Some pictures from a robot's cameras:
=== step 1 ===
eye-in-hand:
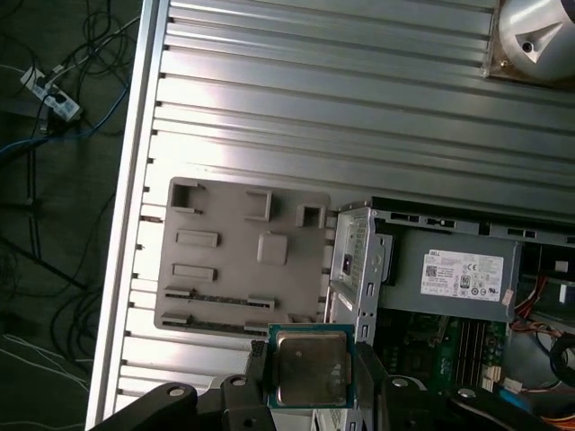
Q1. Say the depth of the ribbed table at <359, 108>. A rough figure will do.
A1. 499 mm

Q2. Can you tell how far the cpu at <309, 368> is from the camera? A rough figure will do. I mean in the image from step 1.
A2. 152 mm

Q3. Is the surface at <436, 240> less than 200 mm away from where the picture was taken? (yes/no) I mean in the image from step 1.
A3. no

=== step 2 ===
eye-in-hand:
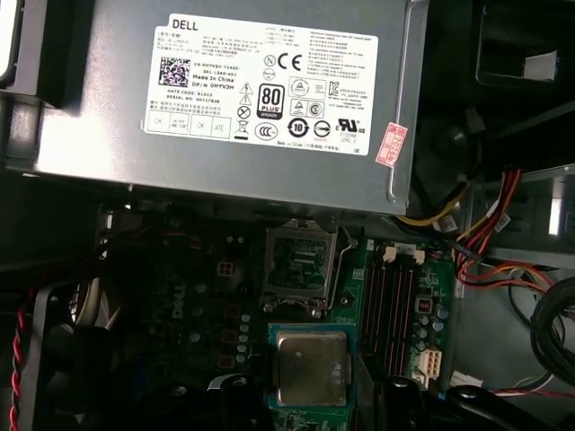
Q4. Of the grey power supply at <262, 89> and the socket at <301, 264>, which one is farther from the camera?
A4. the socket

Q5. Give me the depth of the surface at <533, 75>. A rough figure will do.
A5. 131 mm

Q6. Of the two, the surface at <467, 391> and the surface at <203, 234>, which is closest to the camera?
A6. the surface at <467, 391>

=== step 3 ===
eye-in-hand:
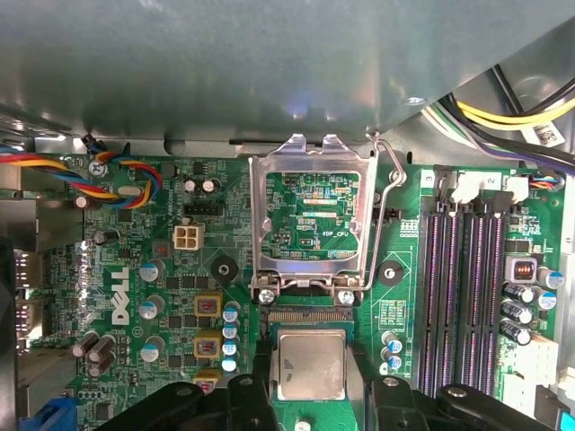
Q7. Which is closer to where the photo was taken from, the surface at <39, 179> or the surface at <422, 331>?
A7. the surface at <39, 179>

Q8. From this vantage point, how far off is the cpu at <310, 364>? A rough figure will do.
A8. 154 mm

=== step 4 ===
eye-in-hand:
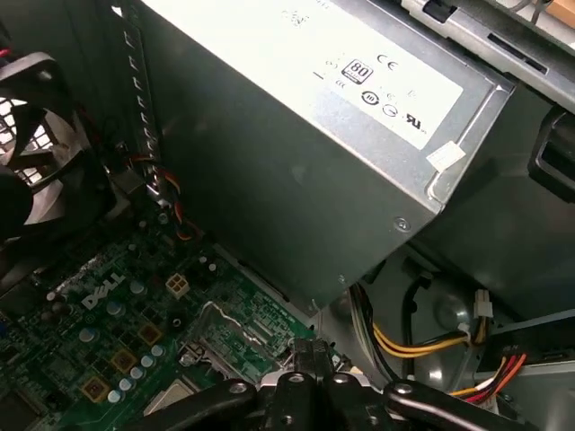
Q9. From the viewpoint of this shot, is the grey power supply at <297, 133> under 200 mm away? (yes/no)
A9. yes

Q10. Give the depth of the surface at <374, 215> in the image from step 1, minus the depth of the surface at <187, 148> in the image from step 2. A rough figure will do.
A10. 204 mm

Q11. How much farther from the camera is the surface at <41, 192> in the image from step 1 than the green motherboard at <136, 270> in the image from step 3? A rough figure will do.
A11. 1150 mm

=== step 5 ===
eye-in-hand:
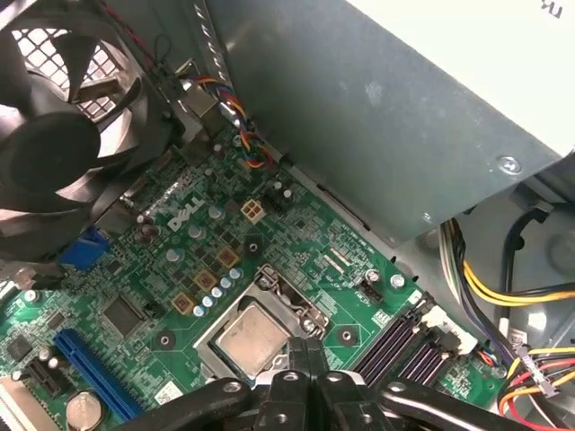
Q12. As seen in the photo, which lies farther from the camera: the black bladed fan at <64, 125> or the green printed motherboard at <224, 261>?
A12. the green printed motherboard

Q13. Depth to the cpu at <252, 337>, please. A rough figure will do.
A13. 201 mm

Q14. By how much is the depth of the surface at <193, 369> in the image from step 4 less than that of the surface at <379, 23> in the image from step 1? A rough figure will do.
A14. 301 mm

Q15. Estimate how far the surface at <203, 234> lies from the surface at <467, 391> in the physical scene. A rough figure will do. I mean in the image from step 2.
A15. 198 mm

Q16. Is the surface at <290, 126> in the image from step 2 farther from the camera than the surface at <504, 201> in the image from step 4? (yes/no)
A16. no

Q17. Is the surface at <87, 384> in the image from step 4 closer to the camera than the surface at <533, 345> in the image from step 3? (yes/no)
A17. no

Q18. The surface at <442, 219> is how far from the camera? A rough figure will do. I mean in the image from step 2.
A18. 276 mm

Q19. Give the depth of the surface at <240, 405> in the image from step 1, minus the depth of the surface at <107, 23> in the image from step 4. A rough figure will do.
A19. -52 mm

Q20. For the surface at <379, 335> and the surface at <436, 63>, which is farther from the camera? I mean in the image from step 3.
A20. the surface at <379, 335>

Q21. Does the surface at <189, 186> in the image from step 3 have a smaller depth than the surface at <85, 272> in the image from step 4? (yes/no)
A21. yes

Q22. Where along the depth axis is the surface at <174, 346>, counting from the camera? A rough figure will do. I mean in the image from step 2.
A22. 259 mm

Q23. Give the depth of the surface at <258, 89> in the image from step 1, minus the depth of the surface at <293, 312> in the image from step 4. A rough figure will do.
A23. 259 mm

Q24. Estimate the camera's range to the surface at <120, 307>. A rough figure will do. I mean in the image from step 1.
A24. 484 mm

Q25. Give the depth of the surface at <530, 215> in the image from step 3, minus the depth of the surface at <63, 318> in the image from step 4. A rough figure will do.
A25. -40 mm

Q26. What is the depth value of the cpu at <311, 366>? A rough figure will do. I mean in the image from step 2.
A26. 153 mm

